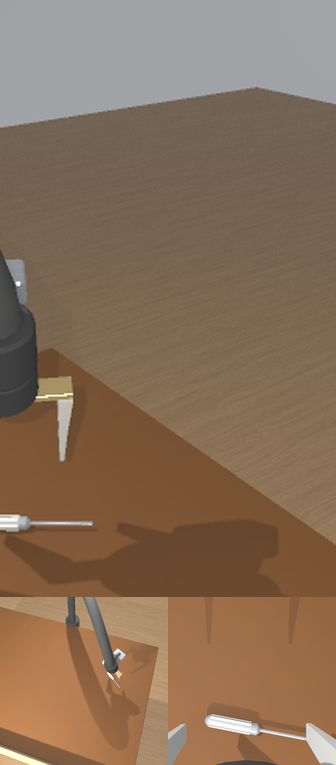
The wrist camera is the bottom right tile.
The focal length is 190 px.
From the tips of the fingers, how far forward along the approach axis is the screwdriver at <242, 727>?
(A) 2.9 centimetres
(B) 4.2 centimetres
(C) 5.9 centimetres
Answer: (C)
